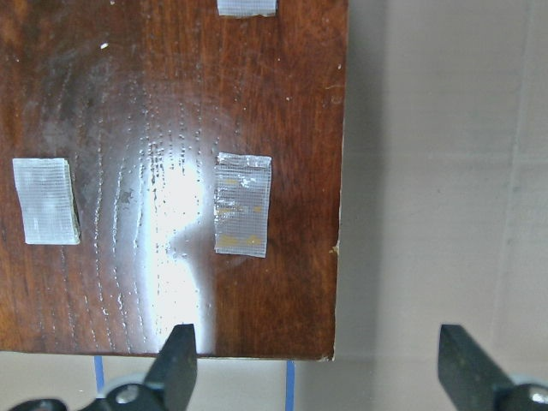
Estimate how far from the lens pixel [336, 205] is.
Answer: It's about 23.1 cm away.
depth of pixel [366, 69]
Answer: 40.8 cm from the camera.
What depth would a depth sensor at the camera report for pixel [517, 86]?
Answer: Looks like 40.7 cm.
